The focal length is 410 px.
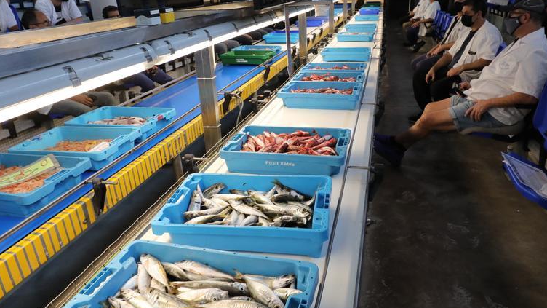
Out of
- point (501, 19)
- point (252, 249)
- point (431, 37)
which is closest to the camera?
point (252, 249)

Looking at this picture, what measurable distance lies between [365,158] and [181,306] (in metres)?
1.31

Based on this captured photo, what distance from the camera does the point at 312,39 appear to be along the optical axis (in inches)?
228

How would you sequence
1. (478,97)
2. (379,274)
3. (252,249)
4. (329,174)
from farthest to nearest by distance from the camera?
(478,97) → (379,274) → (329,174) → (252,249)

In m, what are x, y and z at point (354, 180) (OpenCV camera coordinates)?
(0.40, 0.13, 1.98)

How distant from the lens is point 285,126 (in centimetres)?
261

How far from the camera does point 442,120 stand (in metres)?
3.61

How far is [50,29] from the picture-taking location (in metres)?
1.77

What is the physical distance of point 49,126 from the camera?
3748mm

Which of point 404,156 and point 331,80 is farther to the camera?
point 404,156

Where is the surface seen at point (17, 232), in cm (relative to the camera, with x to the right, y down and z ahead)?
(-122, 37, 202)

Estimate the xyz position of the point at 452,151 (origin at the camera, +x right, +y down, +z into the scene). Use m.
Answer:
(2.11, -0.04, 4.70)

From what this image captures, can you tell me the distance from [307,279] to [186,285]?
39cm

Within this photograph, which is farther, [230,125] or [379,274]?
[230,125]

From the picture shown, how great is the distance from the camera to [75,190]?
7.58 feet

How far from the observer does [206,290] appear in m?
1.28

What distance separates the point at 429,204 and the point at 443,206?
0.12 metres

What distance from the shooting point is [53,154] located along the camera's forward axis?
2566 mm

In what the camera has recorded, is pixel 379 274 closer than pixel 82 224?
No

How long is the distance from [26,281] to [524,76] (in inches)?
145

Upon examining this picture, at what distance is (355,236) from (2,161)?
88.1 inches

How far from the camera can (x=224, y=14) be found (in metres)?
2.40

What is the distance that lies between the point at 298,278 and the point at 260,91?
3.99m
